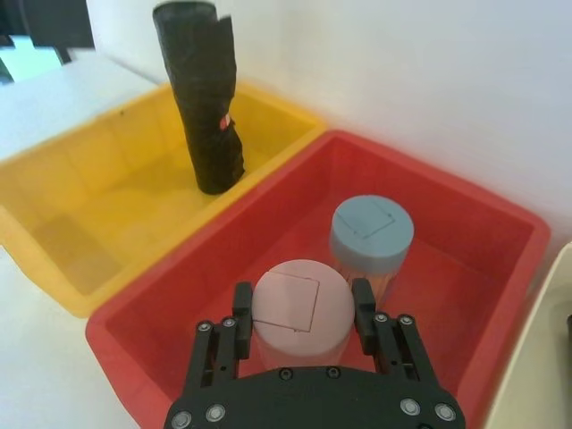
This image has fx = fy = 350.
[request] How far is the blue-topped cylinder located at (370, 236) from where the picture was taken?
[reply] Somewhere near 8.1 in.
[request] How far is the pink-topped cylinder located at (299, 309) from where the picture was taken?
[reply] Somewhere near 6.5 in.
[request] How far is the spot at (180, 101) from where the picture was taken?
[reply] Somewhere near 10.6 in.
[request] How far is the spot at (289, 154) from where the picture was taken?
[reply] Somewhere near 11.0 in.
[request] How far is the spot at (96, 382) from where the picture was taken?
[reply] Somewhere near 9.1 in.
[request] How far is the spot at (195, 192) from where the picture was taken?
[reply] Somewhere near 13.6 in.
